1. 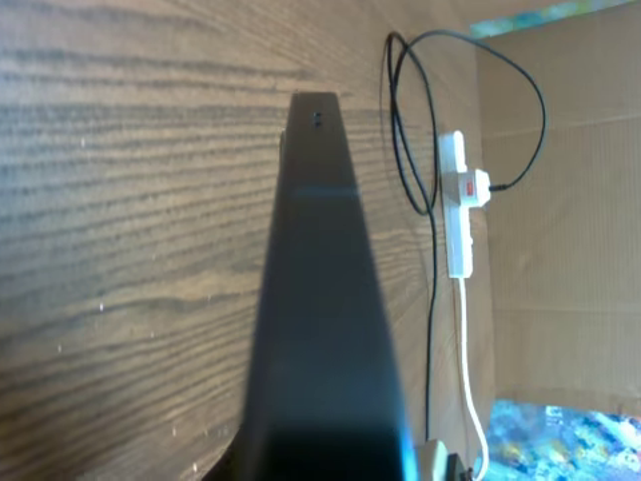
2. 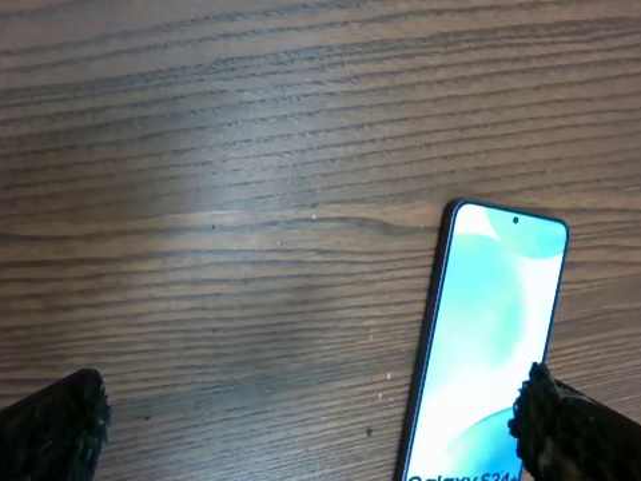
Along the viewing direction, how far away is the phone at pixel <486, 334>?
0.220 m

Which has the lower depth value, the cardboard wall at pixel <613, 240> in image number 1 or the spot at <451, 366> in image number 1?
The spot at <451, 366> in image number 1

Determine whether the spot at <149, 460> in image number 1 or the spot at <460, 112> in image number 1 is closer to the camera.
The spot at <149, 460> in image number 1

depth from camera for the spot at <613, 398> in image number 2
0.270 m

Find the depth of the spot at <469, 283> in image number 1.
0.773 m

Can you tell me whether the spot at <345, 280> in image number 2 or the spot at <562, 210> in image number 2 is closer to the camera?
The spot at <345, 280> in image number 2

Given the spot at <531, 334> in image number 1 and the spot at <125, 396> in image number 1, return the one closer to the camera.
The spot at <125, 396> in image number 1

